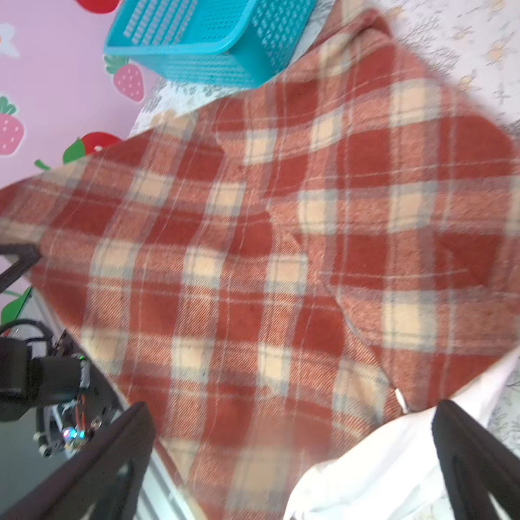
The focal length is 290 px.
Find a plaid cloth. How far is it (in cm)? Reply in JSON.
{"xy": [308, 251], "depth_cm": 30.6}
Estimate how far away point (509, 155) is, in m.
0.216
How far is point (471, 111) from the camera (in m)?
0.239
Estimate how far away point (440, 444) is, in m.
0.092
